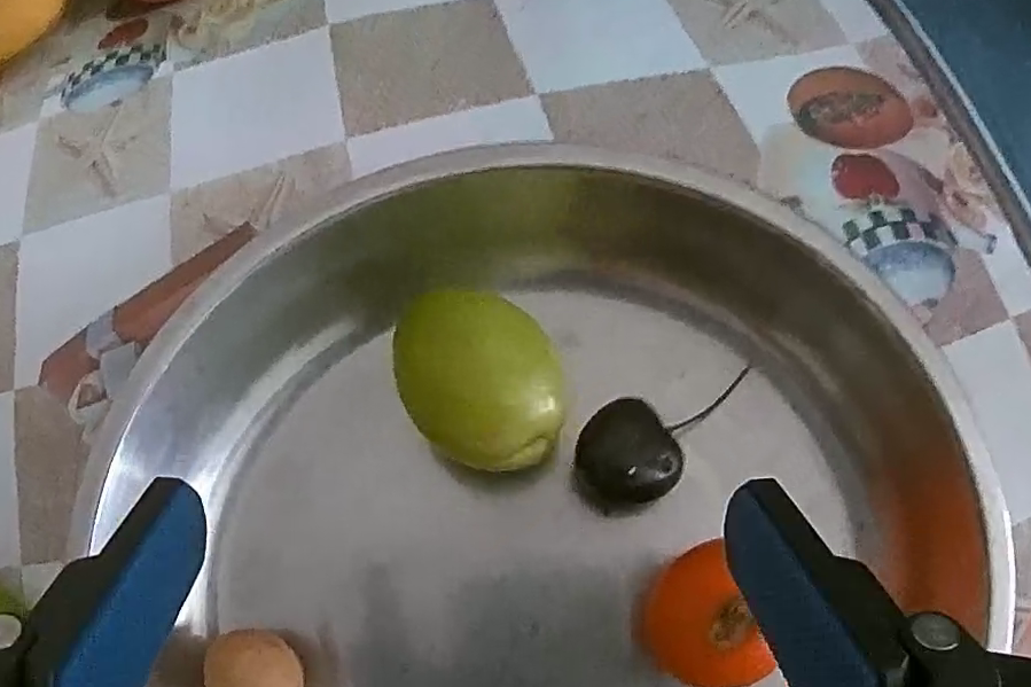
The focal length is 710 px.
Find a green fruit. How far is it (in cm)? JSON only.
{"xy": [478, 377], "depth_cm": 16.4}
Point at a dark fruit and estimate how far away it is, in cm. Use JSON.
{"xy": [625, 460], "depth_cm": 16.1}
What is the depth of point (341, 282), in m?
0.190
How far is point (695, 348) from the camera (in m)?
0.189
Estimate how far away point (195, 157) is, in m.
0.238
